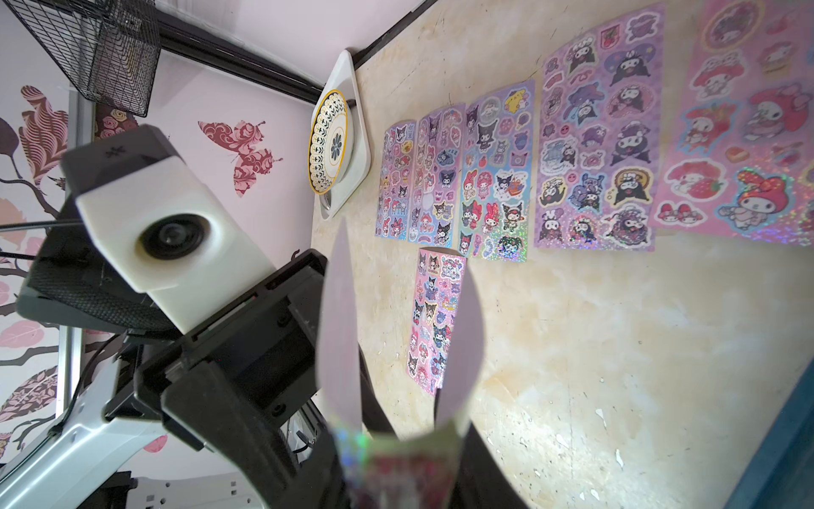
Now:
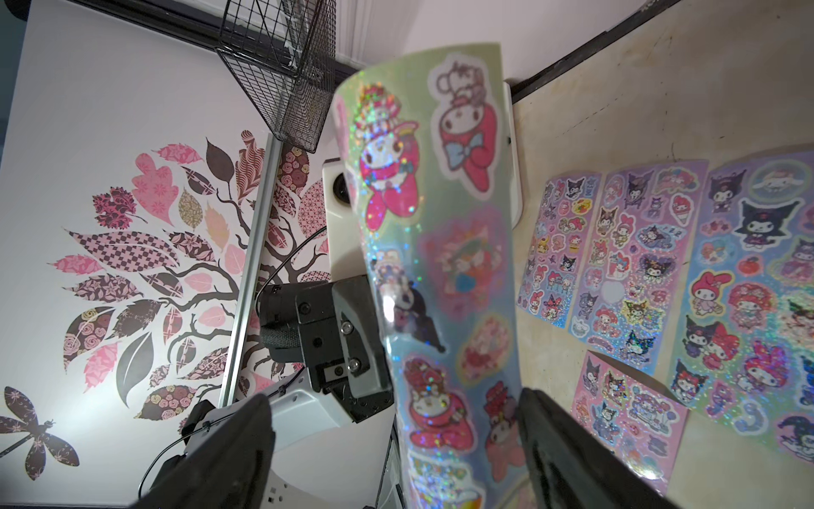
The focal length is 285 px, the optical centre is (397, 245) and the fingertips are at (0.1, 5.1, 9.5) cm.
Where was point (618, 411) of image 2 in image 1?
[436, 277]
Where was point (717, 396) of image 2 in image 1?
[476, 243]
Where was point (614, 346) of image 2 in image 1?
[431, 237]
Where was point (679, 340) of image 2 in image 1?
[460, 219]
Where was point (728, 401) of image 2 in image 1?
[480, 243]
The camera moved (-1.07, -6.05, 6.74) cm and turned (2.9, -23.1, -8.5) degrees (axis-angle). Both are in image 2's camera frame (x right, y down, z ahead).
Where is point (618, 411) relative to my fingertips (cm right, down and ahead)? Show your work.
Match in image 1: (436, 277)
Lens distortion: small, but non-square pixels can throw off triangulation
Estimated depth ≈ 25.1 cm
Right of the camera ≈ 19.6 cm
Down from the camera ≈ 13.7 cm
Offset = (right, down, depth) - fingertips = (19.6, 13.7, 25.1) - (0.1, 5.1, 9.5) = (19.5, 8.6, 15.6) cm
Between the fingers? no
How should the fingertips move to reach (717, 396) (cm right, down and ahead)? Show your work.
Match in image 1: (476, 243)
Lens distortion: small, but non-square pixels can throw off triangulation
Estimated depth ≈ 19.3 cm
Right of the camera ≈ 21.8 cm
Down from the camera ≈ 9.6 cm
Offset = (right, down, depth) - fingertips = (21.8, 9.6, 19.3) - (0.1, 5.1, 9.5) = (21.7, 4.5, 9.8) cm
Between the fingers? no
